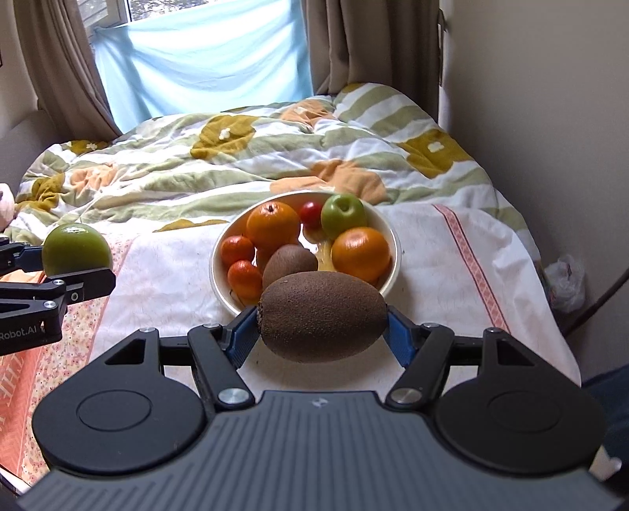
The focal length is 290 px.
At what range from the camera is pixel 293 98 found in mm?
1383

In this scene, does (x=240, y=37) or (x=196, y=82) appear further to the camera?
(x=196, y=82)

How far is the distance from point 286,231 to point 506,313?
0.25 m

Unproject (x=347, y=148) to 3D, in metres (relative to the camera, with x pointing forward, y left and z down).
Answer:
(0.813, -0.085, -0.273)

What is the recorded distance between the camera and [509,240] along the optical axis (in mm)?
301

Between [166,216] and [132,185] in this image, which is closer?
[166,216]

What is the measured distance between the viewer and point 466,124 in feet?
3.42

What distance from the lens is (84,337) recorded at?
265 mm

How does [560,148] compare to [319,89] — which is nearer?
[560,148]

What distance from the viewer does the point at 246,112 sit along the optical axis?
1148 mm

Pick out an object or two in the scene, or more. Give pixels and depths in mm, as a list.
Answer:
- kiwi [322,317]: 117 mm

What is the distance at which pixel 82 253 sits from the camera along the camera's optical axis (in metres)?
0.14

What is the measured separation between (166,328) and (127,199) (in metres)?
0.71

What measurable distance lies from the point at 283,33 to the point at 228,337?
150.1cm

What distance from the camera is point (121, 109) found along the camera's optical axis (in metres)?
1.27

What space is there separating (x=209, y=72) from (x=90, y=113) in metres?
0.70

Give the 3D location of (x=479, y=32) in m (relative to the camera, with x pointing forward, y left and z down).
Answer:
(0.748, -0.598, -0.784)

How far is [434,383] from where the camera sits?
2.43 inches
